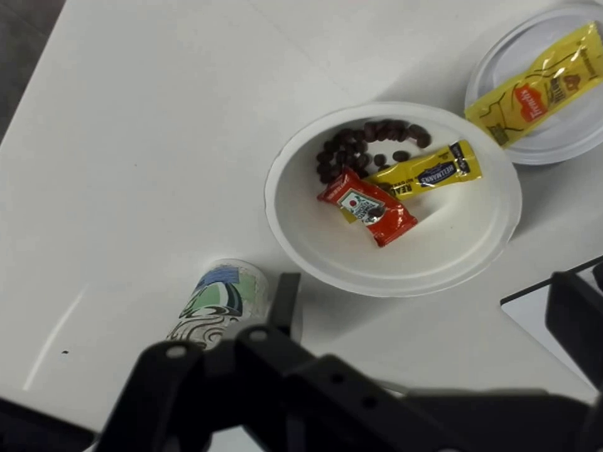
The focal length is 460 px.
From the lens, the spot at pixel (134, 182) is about 0.37 m away.
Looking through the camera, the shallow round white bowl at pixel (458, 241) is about 0.31 m away.
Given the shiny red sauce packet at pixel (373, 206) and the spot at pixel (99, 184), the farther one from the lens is the spot at pixel (99, 184).
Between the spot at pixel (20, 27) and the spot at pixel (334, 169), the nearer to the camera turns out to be the spot at pixel (334, 169).
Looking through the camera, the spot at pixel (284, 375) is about 0.09 m away.
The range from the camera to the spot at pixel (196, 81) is 0.30 m.
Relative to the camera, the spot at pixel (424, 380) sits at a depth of 0.51 m.
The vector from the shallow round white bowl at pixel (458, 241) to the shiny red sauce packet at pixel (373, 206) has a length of 0.06 m.
